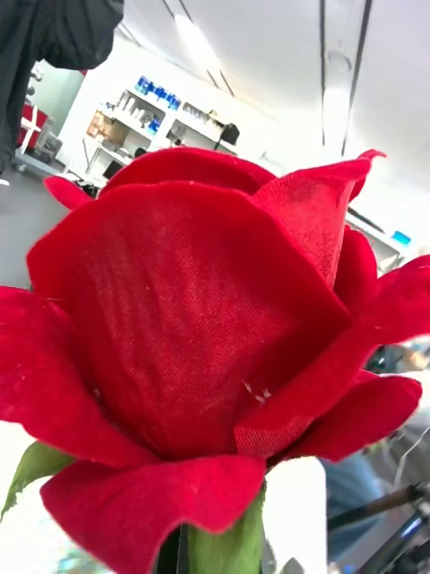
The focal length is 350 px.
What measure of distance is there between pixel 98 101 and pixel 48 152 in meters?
1.21

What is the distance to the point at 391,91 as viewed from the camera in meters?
3.02

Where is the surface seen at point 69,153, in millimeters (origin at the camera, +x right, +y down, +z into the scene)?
(-2451, -2281, 5963)

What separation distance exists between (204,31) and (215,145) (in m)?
1.90

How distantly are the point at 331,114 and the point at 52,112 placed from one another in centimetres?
413.3

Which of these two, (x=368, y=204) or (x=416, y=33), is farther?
(x=368, y=204)

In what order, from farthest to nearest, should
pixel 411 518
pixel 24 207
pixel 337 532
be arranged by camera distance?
1. pixel 24 207
2. pixel 337 532
3. pixel 411 518

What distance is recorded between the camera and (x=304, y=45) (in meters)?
3.04

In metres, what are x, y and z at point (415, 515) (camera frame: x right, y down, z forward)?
(0.616, 0.696, 1.059)

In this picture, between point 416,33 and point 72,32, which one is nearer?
point 72,32

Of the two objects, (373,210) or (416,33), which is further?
(373,210)

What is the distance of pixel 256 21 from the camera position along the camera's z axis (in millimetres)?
3073

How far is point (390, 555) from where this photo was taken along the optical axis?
1018 millimetres

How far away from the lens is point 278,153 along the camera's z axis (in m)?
5.58

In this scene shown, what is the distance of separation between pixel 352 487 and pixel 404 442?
2.82m

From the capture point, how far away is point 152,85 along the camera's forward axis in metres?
5.66

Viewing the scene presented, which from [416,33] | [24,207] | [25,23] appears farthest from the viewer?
[24,207]

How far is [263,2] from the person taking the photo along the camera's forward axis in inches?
108.06

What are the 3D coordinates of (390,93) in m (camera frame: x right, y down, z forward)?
(1.559, -1.706, 3.060)

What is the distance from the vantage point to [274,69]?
382.5cm

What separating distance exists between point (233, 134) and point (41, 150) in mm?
3060

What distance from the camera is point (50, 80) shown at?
16.875ft

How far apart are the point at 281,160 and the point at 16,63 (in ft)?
17.35
